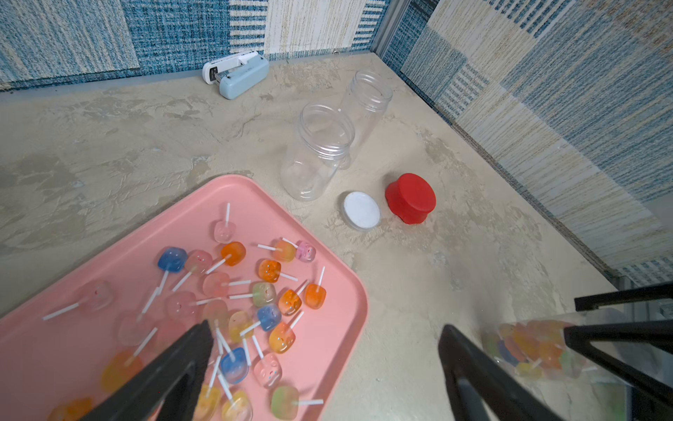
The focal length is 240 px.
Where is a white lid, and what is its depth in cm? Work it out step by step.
Location: (361, 211)
Opposite edges: (339, 211), (380, 211)
Size in the image = 380 - 339 = 41 px
True size ≈ 5.9 cm
Depth = focal length × true size / size in the image = 240 × 5.9 / 41 = 34.5 cm
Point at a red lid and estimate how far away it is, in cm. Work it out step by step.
Location: (410, 196)
Opposite edges: (392, 182), (428, 213)
Size in the image = √((428 - 392)² + (213 - 182)²) = 48 px
True size ≈ 6.5 cm
Depth = focal length × true size / size in the image = 240 × 6.5 / 48 = 32.5 cm
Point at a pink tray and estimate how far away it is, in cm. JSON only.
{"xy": [338, 328], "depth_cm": 24.0}
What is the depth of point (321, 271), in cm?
26.2
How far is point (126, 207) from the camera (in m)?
0.236
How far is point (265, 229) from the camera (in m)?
0.267
